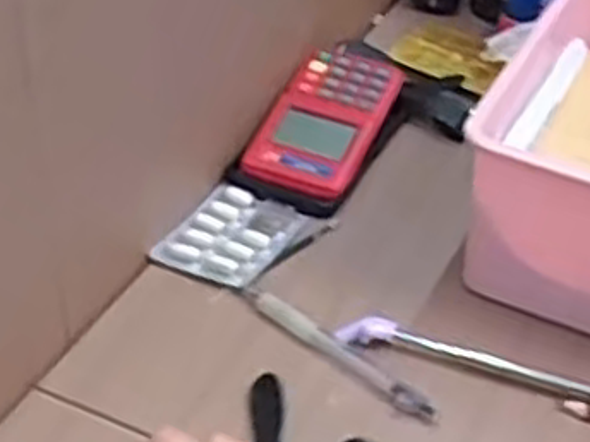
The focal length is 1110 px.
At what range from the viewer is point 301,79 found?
76.8 cm

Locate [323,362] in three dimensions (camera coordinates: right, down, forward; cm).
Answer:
(1.5, 7.7, 60.2)

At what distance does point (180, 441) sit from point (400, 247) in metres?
0.298

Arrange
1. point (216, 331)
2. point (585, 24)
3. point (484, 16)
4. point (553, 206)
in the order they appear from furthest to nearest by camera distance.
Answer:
point (484, 16), point (585, 24), point (216, 331), point (553, 206)

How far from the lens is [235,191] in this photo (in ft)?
2.326

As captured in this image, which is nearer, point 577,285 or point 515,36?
point 577,285

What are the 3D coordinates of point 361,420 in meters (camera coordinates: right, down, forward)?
(0.035, 0.105, 0.582)

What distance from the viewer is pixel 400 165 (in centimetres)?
77.0

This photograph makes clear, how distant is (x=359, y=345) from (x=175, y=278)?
0.119m

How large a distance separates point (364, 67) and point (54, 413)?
34.0 cm

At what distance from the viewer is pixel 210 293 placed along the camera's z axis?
0.641 m

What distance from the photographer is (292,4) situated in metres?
1.220

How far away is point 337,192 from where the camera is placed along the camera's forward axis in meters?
0.696

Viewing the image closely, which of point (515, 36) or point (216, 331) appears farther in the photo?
point (515, 36)

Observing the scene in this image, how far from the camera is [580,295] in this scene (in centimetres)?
60.2

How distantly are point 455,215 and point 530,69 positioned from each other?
0.373 feet

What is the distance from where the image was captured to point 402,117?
77.2 cm

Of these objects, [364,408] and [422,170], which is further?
[422,170]

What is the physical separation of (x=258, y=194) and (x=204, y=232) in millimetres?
51

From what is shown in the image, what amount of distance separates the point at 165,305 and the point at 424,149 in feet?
0.753

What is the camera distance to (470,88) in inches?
32.00

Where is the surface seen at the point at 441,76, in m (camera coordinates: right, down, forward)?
(0.109, -0.108, 0.825)

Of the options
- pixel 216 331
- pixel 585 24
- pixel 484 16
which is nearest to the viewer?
pixel 216 331
